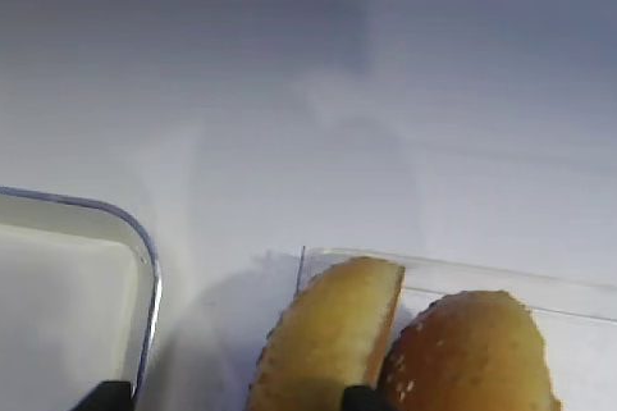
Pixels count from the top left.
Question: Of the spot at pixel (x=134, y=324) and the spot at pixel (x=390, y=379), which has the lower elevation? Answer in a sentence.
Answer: The spot at pixel (x=134, y=324) is lower.

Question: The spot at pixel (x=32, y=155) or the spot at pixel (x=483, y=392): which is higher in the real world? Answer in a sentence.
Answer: It's the spot at pixel (x=483, y=392).

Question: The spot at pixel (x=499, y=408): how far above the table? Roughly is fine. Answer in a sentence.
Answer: It's 10 cm up.

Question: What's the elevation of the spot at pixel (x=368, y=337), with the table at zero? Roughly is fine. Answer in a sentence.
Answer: It's 10 cm up.

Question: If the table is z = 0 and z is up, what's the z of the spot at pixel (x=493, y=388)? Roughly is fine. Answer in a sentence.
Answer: It's 10 cm up.

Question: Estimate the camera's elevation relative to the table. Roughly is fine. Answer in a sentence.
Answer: The camera is at 24 cm.

